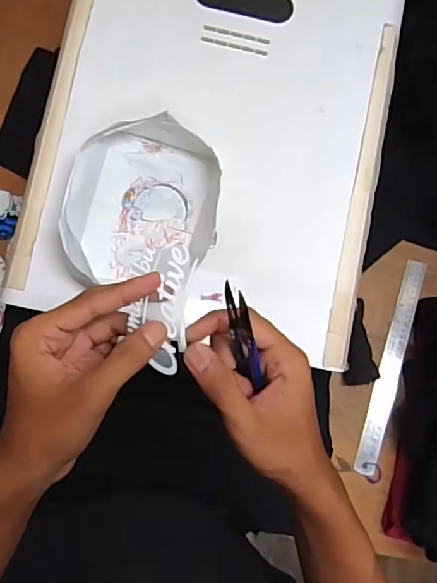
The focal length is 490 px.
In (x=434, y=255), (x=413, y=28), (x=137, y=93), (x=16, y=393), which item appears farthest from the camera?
(x=434, y=255)

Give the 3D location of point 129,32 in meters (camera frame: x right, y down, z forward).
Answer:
(-0.107, -0.307, 0.583)

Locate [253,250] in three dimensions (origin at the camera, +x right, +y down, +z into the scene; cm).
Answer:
(4.0, -4.8, 58.2)

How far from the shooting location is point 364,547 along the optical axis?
346 mm

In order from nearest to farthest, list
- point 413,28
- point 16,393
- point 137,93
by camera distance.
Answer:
1. point 16,393
2. point 137,93
3. point 413,28

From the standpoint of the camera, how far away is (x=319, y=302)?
1.887ft

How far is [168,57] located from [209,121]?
9.4cm

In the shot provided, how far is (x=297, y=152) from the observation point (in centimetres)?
60.0

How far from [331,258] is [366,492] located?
36.3 cm

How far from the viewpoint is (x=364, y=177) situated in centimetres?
60.0

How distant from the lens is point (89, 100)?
22.47 inches

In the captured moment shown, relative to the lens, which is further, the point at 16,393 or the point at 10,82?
the point at 10,82

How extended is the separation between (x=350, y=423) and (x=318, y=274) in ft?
0.904

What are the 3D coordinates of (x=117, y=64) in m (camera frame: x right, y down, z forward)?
(-0.121, -0.269, 0.581)

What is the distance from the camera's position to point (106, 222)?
54.6 cm

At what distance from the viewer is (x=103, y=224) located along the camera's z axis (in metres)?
0.544

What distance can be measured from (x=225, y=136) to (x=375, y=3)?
258mm

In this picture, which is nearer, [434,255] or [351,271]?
[351,271]

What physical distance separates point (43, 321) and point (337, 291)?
14.59 inches

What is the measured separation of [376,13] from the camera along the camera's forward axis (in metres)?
0.631

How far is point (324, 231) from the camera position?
589 millimetres

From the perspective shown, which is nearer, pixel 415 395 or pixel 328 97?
pixel 328 97

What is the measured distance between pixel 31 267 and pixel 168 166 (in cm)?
19.5
